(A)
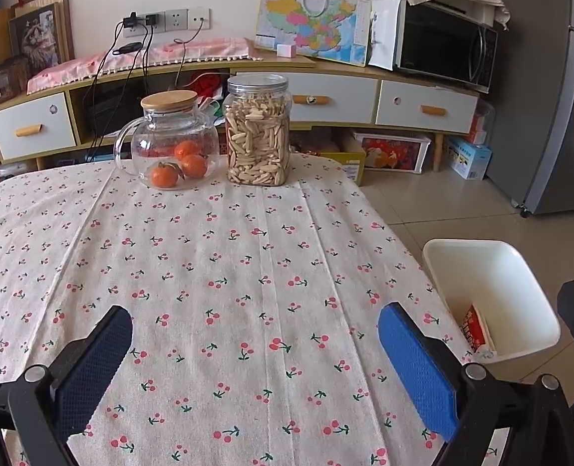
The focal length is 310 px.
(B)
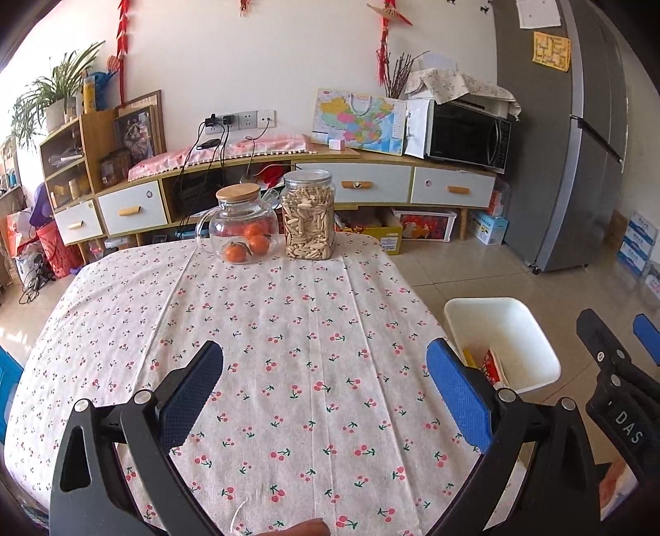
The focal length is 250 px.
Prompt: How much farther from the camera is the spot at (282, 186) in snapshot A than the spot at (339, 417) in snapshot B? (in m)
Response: 0.216m

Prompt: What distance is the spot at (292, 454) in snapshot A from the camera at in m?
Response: roughly 0.178m

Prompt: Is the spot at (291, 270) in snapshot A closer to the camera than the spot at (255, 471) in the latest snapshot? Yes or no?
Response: no

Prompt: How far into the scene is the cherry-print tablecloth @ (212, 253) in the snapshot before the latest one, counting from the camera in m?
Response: roughly 0.335m

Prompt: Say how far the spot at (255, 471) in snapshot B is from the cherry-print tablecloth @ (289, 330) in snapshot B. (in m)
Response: roughly 0.190m

